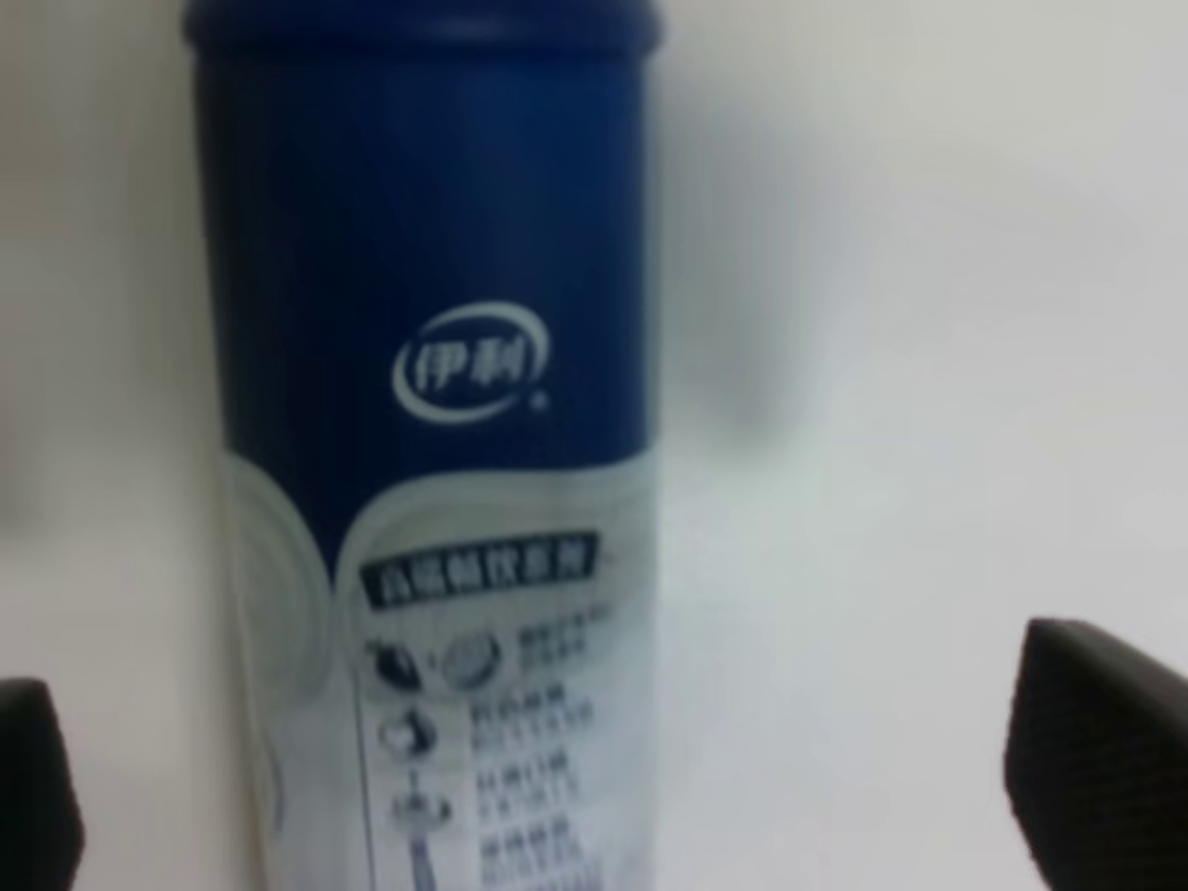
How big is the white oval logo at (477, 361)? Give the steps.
Real size ≈ 1.5 cm
Endpoints: (394, 389), (549, 338)
Size in pixels = √((549 − 394)² + (389 − 338)²) = 163 px
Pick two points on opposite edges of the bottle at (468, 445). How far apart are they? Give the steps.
Real size ≈ 4.4 cm
Endpoints: (227, 445), (652, 445)
Size in pixels = 652 − 227 = 425 px
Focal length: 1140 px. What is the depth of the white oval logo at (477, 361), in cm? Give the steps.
Distance = focal length × real size ÷ size in pixels = 1140 × 1.5 ÷ 163 = 10.5 cm
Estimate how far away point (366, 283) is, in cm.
10.1
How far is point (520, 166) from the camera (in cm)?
10.0
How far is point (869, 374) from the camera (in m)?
0.161
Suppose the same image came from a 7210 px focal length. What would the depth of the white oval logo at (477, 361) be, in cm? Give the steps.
Distance = focal length × real size ÷ size in pixels = 7210 × 1.5 ÷ 163 = 66.3 cm
